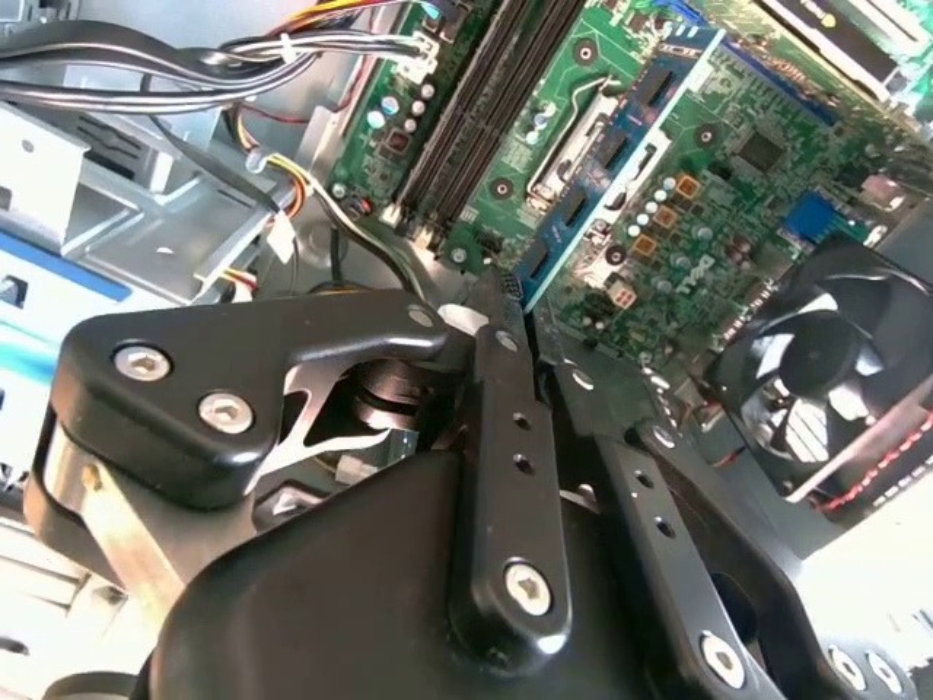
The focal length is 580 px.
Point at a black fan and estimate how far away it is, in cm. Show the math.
Pixel: (833, 365)
Edges: (739, 429), (915, 278)
Span in pixels = √((915 - 739)² + (429 - 278)²) = 232 px
True span ≈ 9.3 cm
Depth = focal length × true span / span in pixels = 580 × 9.3 / 232 = 23.2 cm
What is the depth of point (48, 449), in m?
0.077
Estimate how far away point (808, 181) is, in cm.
30.1
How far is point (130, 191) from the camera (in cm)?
21.0
